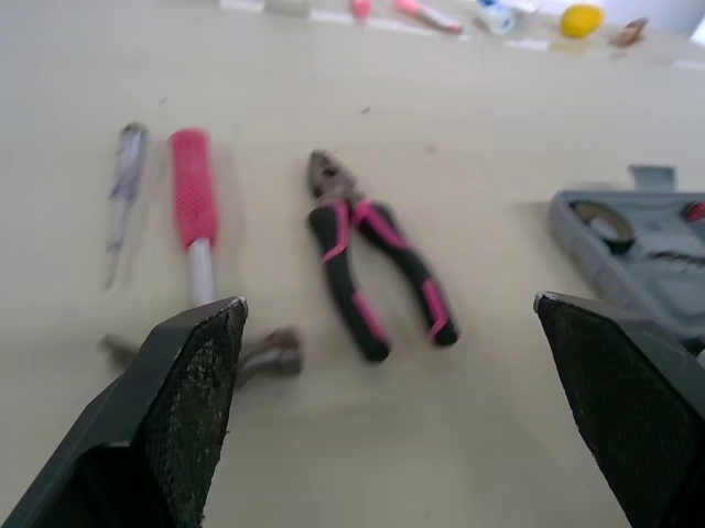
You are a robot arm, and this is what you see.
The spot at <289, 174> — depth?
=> 9.9 in
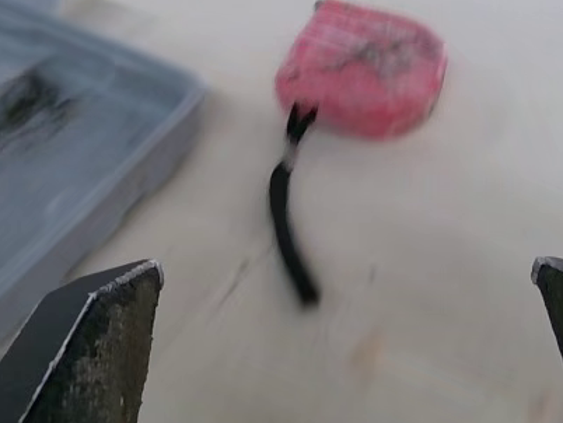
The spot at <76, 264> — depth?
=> 6.3 in
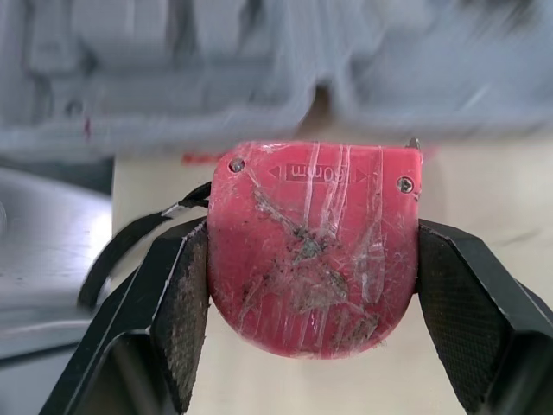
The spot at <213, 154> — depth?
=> 4.9 in
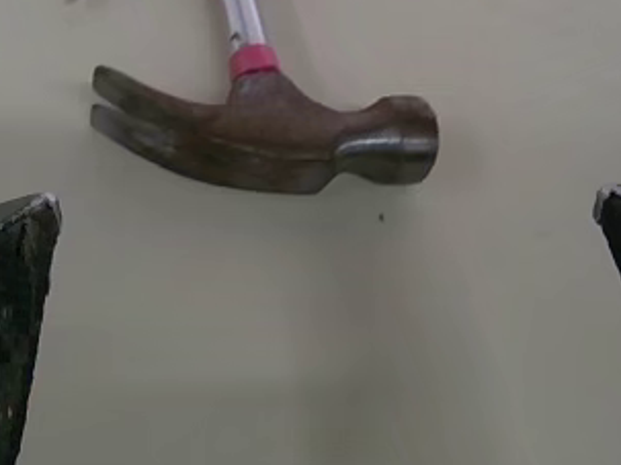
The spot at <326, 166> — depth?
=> 6.0 in
